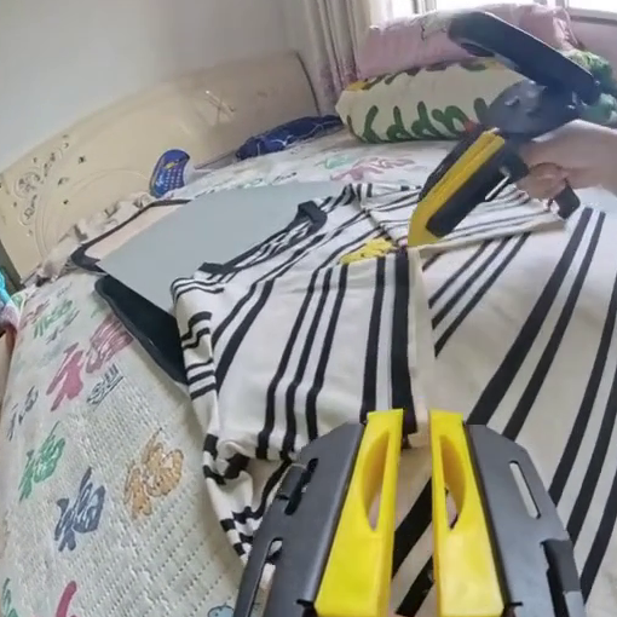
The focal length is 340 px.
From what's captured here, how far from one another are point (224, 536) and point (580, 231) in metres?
0.491

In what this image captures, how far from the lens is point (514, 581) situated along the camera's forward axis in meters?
0.043

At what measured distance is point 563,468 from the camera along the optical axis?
0.135 meters

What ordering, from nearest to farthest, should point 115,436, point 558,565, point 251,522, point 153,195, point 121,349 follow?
1. point 558,565
2. point 251,522
3. point 115,436
4. point 121,349
5. point 153,195

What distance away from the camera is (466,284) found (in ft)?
0.982

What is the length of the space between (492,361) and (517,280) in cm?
11.8

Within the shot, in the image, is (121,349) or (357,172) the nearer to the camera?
(121,349)

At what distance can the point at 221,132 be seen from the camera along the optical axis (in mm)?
2029

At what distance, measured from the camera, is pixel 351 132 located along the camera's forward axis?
4.595ft

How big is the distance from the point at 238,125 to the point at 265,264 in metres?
1.996

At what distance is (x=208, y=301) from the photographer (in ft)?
1.308

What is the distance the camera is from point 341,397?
23.4 centimetres

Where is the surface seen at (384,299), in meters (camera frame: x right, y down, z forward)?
(0.069, -0.010, 0.314)

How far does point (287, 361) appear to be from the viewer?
0.289 metres

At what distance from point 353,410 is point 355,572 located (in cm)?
16.5

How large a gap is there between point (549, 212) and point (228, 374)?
44.1 cm

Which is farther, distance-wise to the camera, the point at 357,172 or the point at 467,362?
the point at 357,172

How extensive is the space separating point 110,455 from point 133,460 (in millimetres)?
51

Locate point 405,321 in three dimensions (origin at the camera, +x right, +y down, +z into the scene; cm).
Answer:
(8.0, 0.9, 27.8)

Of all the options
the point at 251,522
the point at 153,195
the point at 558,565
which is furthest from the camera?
the point at 153,195

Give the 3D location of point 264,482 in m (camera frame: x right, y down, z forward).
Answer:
(-0.035, 0.112, 0.210)

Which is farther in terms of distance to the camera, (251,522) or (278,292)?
(278,292)

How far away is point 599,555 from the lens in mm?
90
